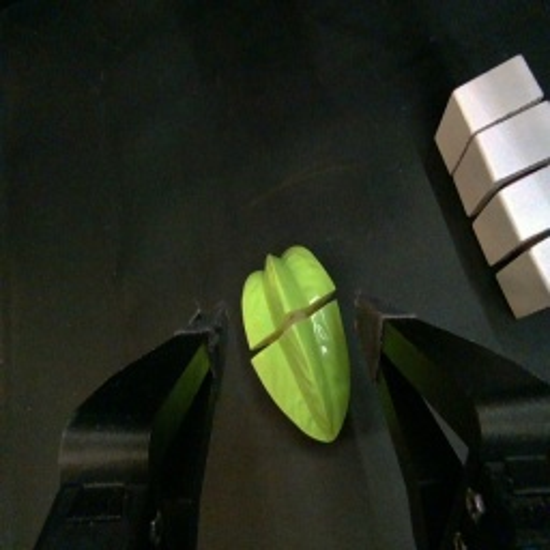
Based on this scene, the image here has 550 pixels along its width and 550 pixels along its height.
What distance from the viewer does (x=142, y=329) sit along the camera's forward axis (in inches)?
8.09

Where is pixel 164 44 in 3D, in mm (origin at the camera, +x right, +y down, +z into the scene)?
(-85, -133, 257)

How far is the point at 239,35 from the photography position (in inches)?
9.55

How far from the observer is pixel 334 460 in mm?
169

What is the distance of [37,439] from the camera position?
204mm

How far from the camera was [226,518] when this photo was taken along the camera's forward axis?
173 millimetres

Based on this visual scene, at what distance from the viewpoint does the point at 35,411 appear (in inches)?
8.23

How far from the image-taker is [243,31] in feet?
0.796

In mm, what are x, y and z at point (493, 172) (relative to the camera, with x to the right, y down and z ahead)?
(100, -35, 153)

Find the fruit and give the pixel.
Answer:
(299, 346)

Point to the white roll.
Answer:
[505,175]

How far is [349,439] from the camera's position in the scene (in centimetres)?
16.9

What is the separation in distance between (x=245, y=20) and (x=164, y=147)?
0.092m
